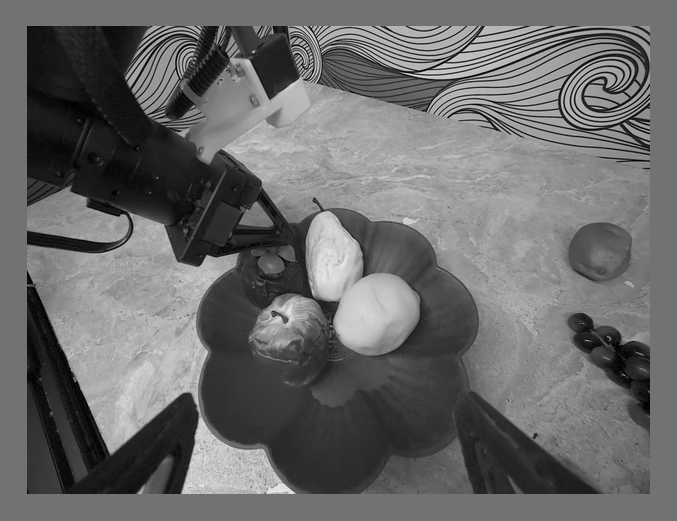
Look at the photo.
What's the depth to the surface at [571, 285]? roughly 31.1 cm
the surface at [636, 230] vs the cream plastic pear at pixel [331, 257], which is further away the surface at [636, 230]
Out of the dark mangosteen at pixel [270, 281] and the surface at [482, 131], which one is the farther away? the surface at [482, 131]
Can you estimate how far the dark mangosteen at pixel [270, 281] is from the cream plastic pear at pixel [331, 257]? roughly 6.4 cm
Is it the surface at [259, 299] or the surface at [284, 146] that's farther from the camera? the surface at [284, 146]
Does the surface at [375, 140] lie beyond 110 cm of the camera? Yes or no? no
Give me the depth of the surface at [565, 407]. roughly 23.8 cm
